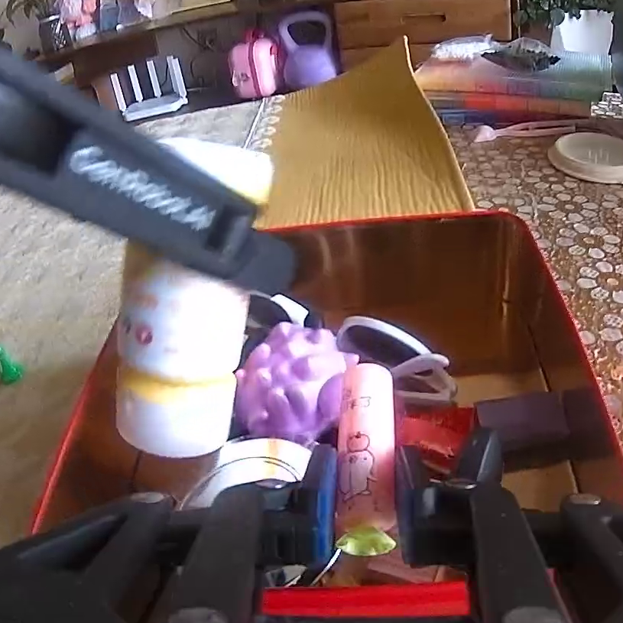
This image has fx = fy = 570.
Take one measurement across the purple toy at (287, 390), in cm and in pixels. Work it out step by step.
Actual size ~ 4.5 cm
Endpoints: (272, 437), (309, 328)
Size in pixels = sqrt((309 - 272)**2 + (437 - 328)**2) = 115 px
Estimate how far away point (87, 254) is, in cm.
40.6
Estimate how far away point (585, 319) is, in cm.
29.6
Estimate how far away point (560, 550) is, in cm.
8.2
